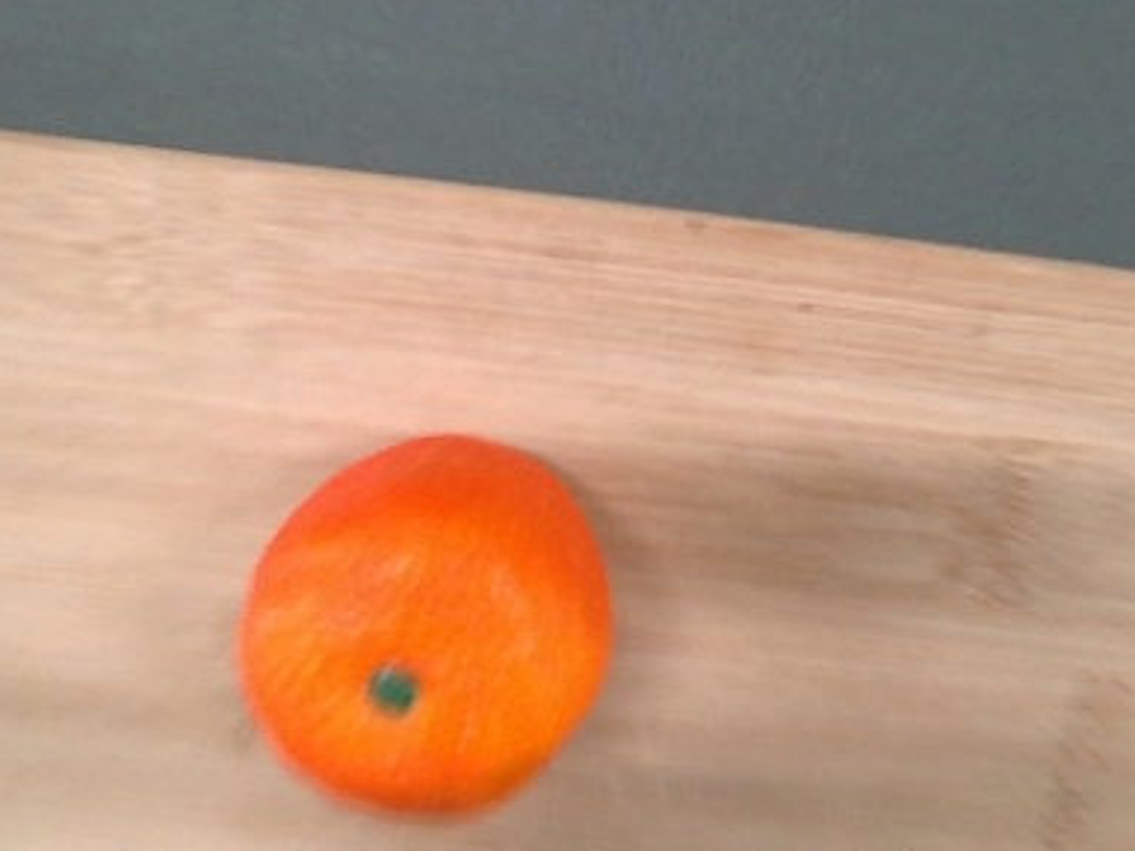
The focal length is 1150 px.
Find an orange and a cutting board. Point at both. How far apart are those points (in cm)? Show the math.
Orange: at (424, 639), depth ~ 18.8 cm
Cutting board: at (935, 506), depth ~ 23.7 cm
Difference across the image ~ 10.1 cm
Depth difference = 23.7 - 18.8 = 4.9 cm
Total distance = sqrt(difference across the image**2 + depth difference**2) = sqrt(10.1**2 + 4.9**2) = 11.2 cm
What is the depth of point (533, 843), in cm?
26.4
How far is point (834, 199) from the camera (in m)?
0.234
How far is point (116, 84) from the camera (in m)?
0.231
